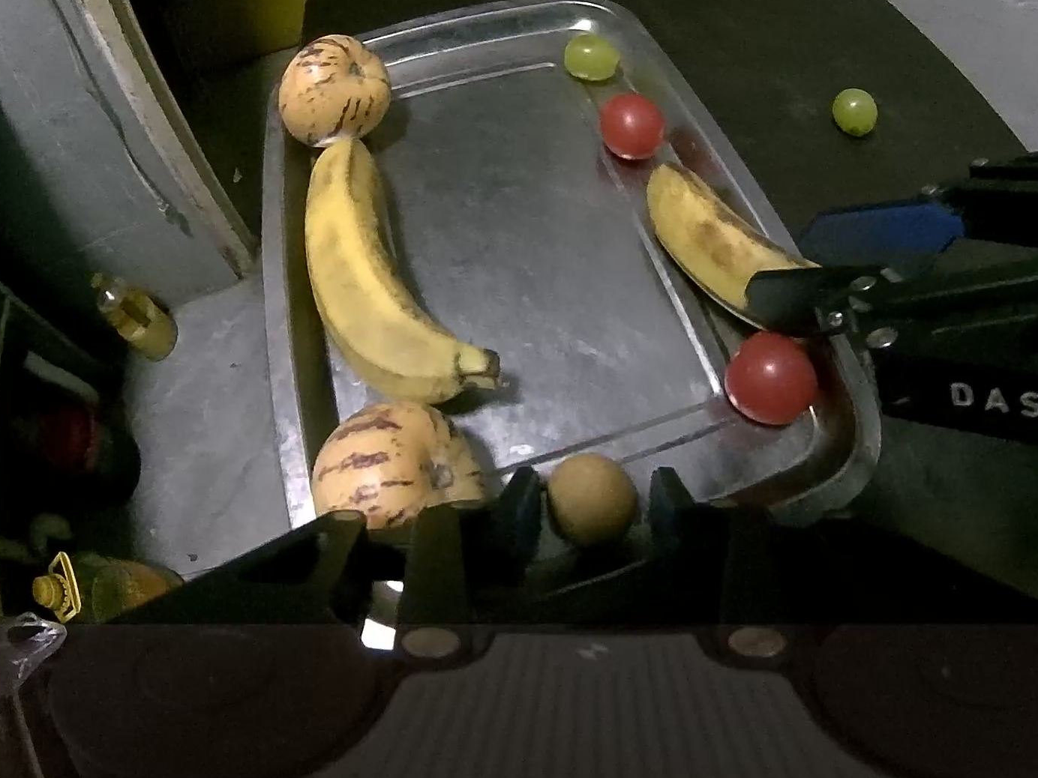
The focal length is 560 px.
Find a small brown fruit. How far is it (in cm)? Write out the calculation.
Position in the image: (591, 498)
Edges: (580, 453), (605, 542)
Size in pixels = √((605 - 580)² + (542 - 453)²) = 92 px
Actual size ≈ 2.7 cm
Distance = focal length × actual size / size in pixels = 560 × 2.7 / 92 = 16.4 cm
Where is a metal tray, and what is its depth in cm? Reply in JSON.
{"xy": [505, 15], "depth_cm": 27.6}
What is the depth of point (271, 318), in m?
0.18
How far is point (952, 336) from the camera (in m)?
0.10
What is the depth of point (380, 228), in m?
0.20
